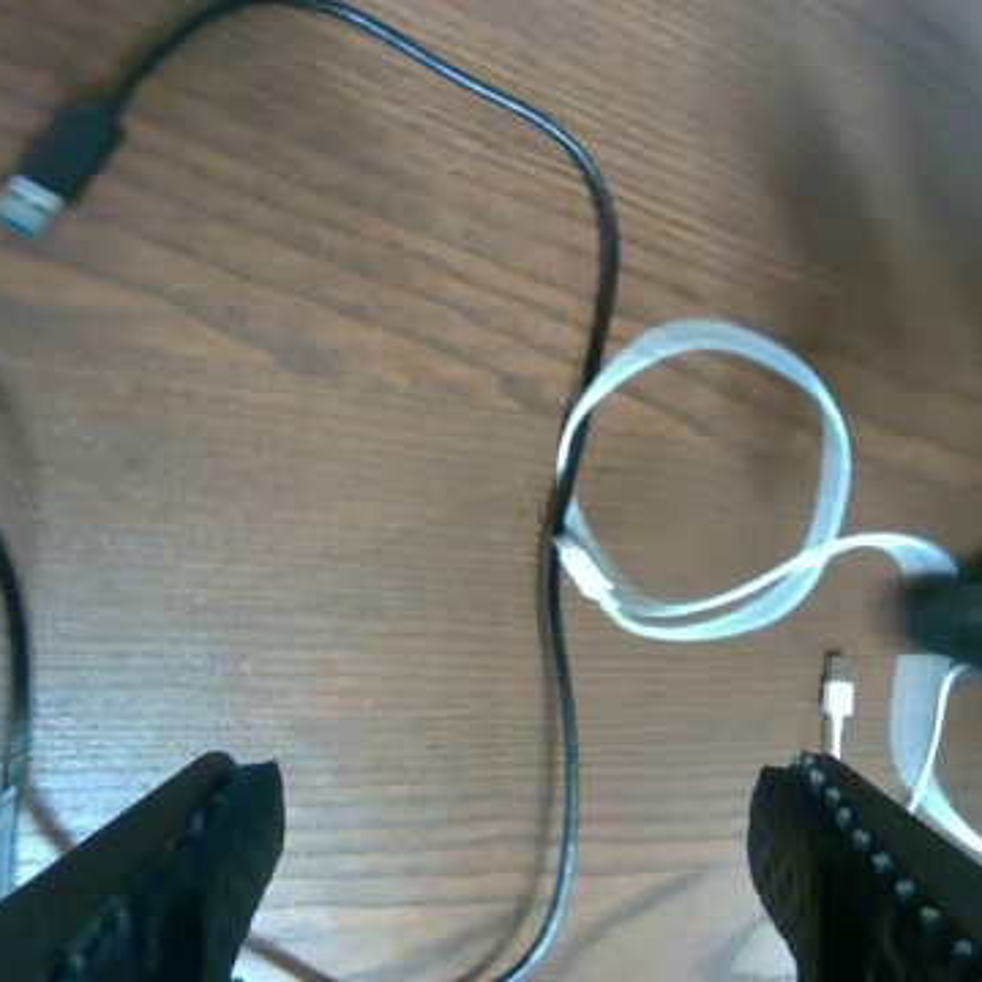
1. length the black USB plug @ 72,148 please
around 4.5 centimeters
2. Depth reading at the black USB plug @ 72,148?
around 24.2 centimeters
